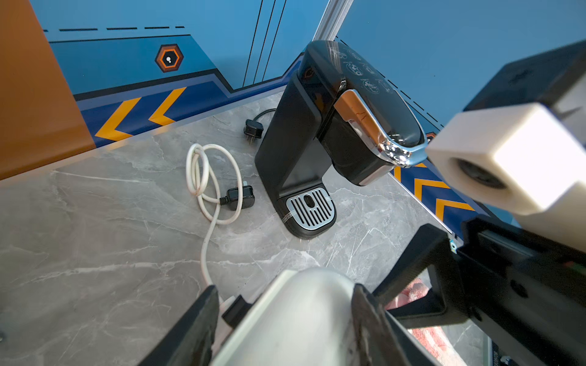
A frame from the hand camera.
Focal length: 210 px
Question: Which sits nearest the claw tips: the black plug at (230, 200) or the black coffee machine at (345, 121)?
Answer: The black coffee machine

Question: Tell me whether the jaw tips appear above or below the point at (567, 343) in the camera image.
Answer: Above

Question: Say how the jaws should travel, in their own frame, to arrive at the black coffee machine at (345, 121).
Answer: Right by 0.071 m, then up by 0.035 m, then forward by 0.190 m

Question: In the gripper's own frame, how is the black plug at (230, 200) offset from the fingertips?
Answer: Left by 0.093 m, then down by 0.095 m, then forward by 0.229 m

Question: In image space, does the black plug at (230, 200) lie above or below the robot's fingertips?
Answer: Above

